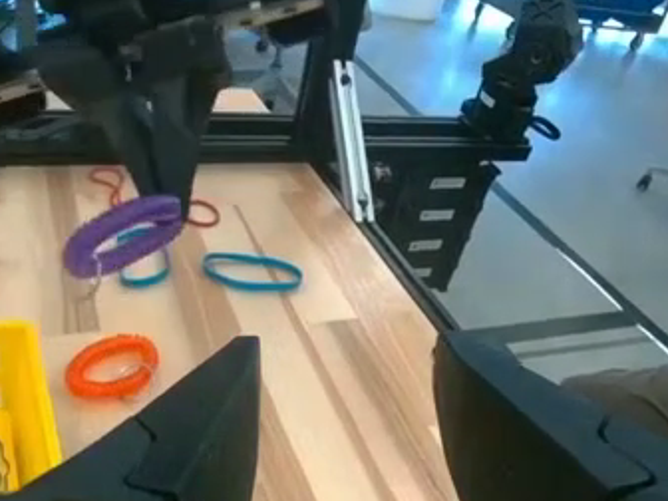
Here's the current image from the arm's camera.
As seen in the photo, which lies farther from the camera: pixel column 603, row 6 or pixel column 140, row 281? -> Pixel column 603, row 6
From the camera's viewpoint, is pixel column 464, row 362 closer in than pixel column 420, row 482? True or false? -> True
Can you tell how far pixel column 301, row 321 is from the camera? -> 45.1 cm
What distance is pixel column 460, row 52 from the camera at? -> 397.6 cm
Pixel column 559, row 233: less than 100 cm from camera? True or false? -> False
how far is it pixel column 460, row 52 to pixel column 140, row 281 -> 384.8 cm
